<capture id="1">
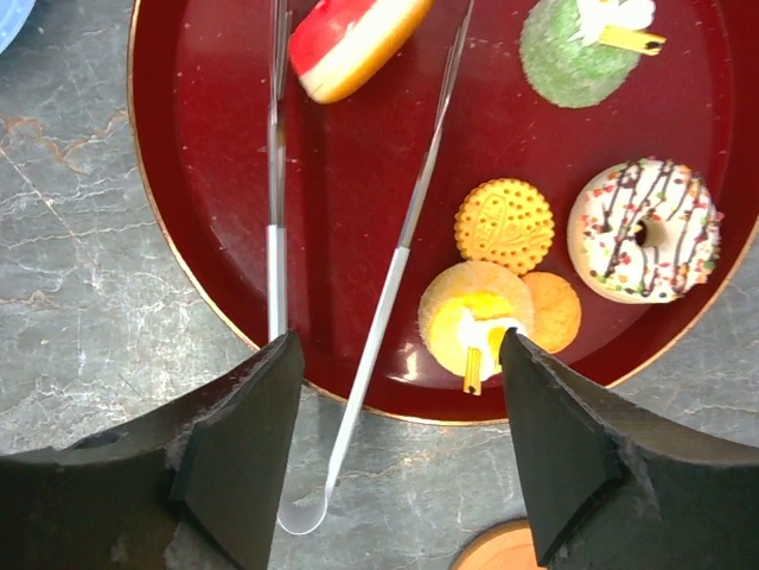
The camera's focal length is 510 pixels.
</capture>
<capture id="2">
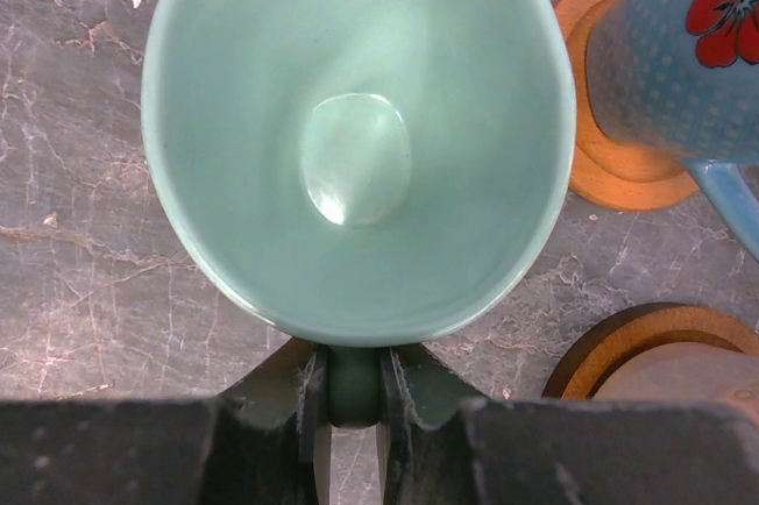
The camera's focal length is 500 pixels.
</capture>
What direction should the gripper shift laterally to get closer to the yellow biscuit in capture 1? right
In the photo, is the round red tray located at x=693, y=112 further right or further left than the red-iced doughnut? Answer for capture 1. right
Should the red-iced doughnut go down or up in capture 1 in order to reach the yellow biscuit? down
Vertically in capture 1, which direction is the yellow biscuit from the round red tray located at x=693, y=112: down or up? down
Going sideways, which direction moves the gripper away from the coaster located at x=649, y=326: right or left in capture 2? left
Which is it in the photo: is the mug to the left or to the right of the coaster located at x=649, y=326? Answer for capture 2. left
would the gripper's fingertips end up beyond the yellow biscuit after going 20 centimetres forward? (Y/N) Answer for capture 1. Y
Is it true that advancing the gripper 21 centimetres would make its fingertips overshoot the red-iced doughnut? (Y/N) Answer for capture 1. Y
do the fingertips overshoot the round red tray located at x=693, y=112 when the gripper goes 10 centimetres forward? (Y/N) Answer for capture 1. N
